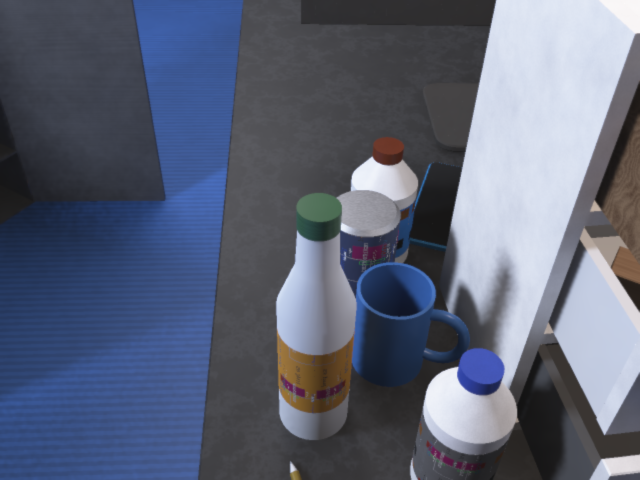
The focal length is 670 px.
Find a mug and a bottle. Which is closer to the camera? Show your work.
Mug: pixel (393, 338), depth: about 57.0 cm
Bottle: pixel (465, 421), depth: about 46.1 cm
Comparison: 46.1 < 57.0
Closer: bottle
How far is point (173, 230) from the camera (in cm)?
170.8
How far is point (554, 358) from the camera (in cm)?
62.5
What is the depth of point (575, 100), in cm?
40.3
